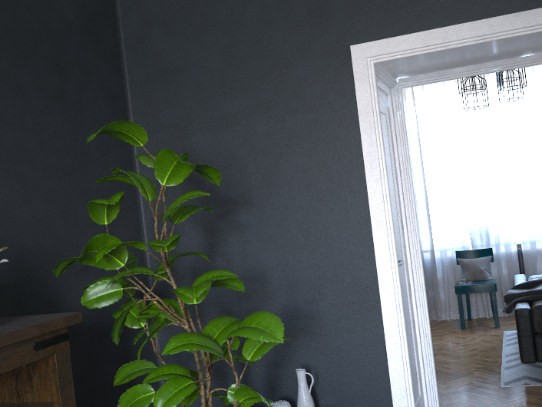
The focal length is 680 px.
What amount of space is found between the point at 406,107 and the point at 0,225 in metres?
5.89

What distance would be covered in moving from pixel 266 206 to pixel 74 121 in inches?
43.4

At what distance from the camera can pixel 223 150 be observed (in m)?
3.84

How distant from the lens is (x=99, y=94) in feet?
12.3

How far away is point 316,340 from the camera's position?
3.68 m

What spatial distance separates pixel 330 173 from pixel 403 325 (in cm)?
88

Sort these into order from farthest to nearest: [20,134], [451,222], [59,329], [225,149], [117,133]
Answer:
[451,222] > [225,149] > [20,134] > [117,133] > [59,329]

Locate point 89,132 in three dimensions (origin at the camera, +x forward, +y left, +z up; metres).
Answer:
(3.62, 0.96, 0.38)

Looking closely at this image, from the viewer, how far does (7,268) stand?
2.92 metres

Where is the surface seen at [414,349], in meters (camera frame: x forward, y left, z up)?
(4.23, -0.90, -0.91)

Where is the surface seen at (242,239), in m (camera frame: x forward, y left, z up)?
(3.81, 0.16, -0.20)

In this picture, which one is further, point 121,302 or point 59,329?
point 121,302

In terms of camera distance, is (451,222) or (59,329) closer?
(59,329)

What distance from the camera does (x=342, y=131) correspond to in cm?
361

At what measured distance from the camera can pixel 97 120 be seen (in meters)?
3.71

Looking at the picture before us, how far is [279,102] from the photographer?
3719 mm

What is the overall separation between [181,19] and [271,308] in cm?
172

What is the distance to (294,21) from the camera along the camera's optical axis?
3.68 meters

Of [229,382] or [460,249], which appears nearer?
[229,382]

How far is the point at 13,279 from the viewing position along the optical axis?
2.95 m

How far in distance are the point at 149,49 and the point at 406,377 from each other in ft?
7.64

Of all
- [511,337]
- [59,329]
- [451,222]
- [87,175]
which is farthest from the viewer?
[451,222]

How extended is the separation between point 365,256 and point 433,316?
4746mm
